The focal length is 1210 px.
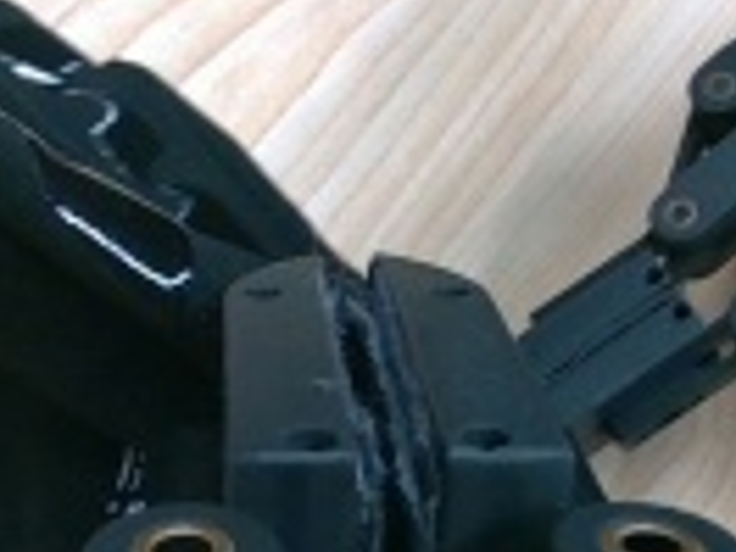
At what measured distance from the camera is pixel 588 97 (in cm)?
29.6

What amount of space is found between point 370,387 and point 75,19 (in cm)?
16.8

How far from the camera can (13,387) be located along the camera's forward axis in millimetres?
127

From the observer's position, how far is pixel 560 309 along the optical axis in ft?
0.65

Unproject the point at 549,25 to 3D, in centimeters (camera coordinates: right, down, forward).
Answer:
(4.3, -6.1, 30.7)

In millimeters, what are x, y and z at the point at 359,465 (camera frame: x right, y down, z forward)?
(-1, 14, 86)

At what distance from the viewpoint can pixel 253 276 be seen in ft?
0.37

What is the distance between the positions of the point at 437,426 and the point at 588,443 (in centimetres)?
12.1

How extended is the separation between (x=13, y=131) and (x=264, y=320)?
0.03m

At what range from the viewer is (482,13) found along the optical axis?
29.8cm

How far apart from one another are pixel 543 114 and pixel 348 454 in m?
0.21

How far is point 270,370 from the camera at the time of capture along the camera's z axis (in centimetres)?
9.4

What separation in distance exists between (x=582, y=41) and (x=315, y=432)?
0.24 metres

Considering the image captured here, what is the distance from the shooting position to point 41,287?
11.3 centimetres

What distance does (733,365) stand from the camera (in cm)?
19.5

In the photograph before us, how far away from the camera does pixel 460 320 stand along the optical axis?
105 mm

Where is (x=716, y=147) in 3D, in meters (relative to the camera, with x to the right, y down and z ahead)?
(0.057, -0.021, 0.208)

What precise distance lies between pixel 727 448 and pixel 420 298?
0.15 metres
